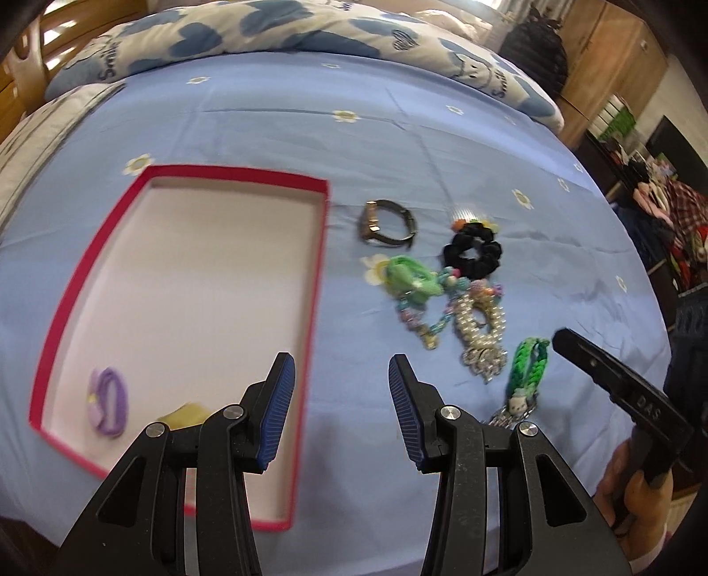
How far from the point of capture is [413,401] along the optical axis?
8.5cm

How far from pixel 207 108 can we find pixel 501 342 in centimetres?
53.4

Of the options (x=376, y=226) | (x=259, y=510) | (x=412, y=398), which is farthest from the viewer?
(x=376, y=226)

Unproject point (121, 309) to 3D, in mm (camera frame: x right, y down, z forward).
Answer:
(-187, 14, 176)

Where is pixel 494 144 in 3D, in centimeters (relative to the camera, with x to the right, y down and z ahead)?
(33.9, -32.9, 47.7)

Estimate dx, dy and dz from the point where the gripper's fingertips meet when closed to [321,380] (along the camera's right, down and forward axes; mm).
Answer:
(-14, 28, 57)

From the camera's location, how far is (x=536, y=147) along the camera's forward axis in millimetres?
586

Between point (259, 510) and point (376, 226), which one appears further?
point (376, 226)

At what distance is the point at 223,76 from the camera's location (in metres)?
0.414

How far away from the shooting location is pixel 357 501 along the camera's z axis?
14.5 centimetres

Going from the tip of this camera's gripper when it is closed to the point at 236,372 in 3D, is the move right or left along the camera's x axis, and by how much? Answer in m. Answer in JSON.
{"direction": "left", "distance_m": 0.074}

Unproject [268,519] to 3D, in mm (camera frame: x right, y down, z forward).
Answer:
(-48, 148, 127)

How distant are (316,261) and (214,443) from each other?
18.2 cm

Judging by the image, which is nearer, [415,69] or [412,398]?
[412,398]

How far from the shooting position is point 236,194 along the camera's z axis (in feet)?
0.860

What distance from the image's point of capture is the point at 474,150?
426 mm

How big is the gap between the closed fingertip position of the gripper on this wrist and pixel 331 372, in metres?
0.066

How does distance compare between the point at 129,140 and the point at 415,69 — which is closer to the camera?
the point at 129,140

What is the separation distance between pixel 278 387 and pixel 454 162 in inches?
16.75

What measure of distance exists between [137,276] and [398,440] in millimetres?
255

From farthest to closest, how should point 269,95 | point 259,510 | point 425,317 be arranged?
point 269,95
point 425,317
point 259,510

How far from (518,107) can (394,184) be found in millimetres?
949

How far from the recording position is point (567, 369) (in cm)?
23.0

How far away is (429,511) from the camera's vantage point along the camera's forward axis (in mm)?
146

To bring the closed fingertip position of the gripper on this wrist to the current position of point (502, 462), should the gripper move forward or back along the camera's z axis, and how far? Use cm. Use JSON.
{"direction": "back", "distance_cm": 6.8}

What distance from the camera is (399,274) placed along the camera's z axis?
0.234 metres

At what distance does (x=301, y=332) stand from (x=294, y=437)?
0.078m
